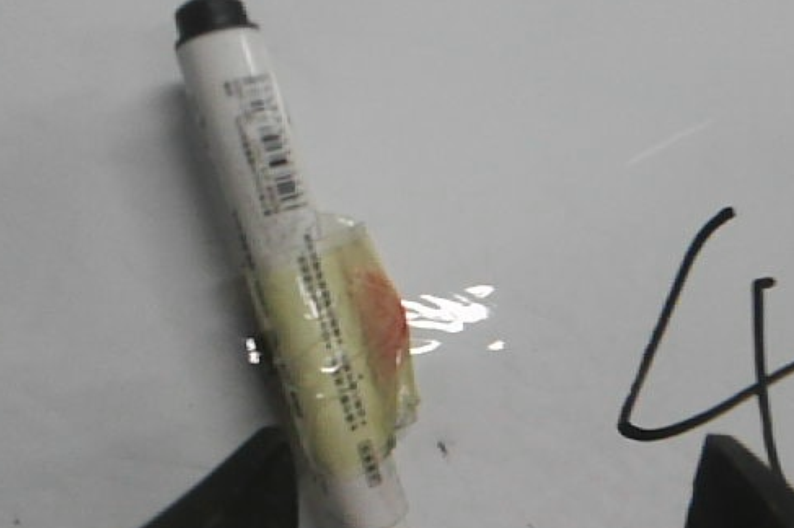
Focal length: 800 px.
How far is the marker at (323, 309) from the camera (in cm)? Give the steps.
Actual size ≈ 2.9 cm
Opposite edges: (259, 331), (393, 286)
Size in the image = √((393 - 259)² + (331 - 286)²) = 141 px
Distance from the camera = focal length · actual size / size in the image = 800 · 2.9 / 141 = 16.5 cm
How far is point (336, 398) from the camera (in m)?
0.153
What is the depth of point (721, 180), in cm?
20.1
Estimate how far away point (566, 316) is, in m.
0.187
